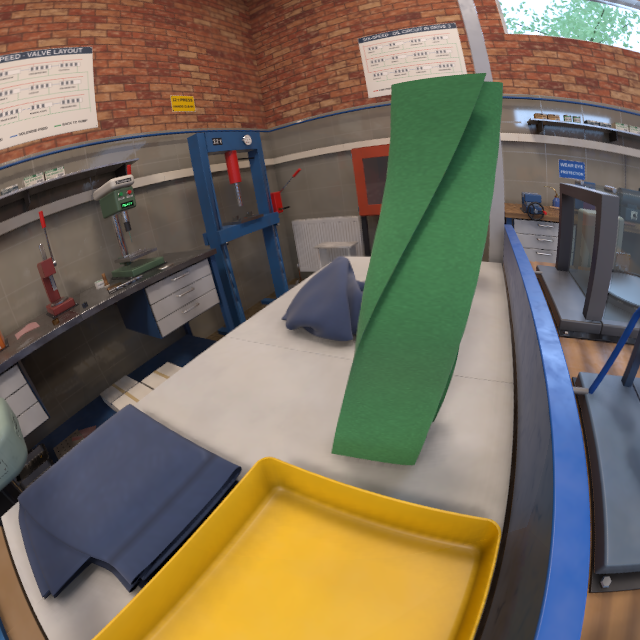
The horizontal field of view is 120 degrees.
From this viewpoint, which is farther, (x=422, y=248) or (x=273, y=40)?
(x=273, y=40)

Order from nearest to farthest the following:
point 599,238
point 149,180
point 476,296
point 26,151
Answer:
point 599,238 → point 476,296 → point 26,151 → point 149,180

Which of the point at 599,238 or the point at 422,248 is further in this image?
the point at 599,238

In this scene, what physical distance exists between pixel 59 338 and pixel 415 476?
2145mm

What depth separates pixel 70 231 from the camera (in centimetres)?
146.2

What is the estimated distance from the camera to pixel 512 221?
1.805m

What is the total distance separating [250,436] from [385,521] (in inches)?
8.71

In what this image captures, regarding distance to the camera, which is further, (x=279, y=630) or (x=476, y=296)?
(x=476, y=296)

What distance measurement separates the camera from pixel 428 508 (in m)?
0.210

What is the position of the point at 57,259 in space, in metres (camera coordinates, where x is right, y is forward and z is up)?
(-1.666, 1.413, 0.384)

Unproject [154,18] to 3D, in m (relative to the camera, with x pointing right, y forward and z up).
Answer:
(-1.417, 1.412, 2.581)

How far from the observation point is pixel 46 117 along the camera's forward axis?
1075 millimetres

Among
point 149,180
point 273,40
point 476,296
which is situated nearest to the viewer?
point 476,296

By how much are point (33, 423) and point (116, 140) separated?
1.841 m

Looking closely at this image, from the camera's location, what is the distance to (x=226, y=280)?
2.287 metres

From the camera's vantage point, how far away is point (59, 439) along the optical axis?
1.316 meters

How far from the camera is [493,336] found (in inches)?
20.39

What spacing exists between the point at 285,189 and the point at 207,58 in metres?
1.727

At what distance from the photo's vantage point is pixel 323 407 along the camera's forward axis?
0.434 meters

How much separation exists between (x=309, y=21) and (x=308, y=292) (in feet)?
11.010

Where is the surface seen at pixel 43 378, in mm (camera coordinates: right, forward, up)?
(-1775, 1372, -375)

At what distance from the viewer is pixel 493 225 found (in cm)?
83.4

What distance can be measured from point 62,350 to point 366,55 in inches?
137.01
